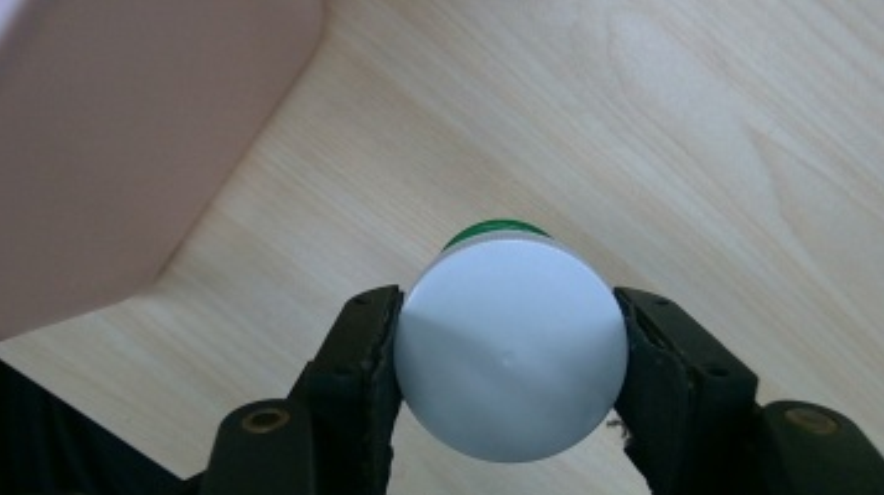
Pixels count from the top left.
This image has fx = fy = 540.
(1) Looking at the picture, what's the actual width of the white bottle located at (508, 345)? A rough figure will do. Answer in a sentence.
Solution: Edge to edge, the white bottle located at (508, 345) spans 0.03 m.
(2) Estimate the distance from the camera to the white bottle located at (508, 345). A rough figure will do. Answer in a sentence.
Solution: Relative to the camera, the white bottle located at (508, 345) sits at a depth of 0.08 m.
